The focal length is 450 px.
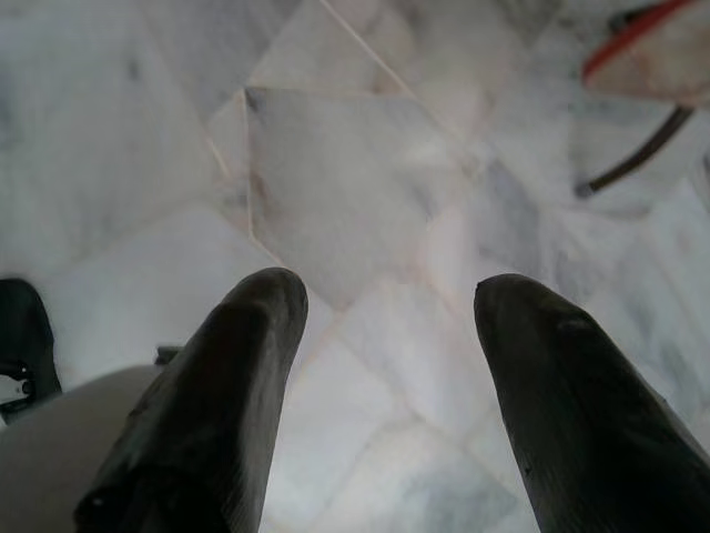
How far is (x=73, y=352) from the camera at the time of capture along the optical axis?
0.598 meters

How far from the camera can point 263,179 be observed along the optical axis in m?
0.631

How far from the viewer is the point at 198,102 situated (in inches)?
24.20

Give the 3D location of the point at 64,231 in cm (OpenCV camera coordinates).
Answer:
(-38.6, -4.1, 59.2)

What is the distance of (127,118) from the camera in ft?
1.972

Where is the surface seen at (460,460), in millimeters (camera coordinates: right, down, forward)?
(165, 306, 685)

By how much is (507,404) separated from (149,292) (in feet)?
2.007

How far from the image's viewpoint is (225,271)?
2.051 ft

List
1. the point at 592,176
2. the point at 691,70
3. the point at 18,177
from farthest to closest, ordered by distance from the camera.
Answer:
the point at 592,176
the point at 18,177
the point at 691,70

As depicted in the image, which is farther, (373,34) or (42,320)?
(373,34)

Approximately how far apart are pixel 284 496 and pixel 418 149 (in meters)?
0.546

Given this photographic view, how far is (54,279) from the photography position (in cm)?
59.2

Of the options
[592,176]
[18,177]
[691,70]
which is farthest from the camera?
[592,176]

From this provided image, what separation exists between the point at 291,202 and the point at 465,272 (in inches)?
11.10

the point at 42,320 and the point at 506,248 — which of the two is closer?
the point at 42,320

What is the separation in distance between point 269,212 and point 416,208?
0.712ft

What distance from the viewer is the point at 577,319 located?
2.93 inches

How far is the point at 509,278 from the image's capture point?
3.85 inches

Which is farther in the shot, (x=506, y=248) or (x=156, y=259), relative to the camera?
(x=506, y=248)

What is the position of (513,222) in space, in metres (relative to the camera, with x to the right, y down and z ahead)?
(0.248, -0.061, 0.693)

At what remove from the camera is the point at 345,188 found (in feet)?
2.134

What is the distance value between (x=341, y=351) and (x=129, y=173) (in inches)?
15.10

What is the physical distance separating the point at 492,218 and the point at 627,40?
337 millimetres
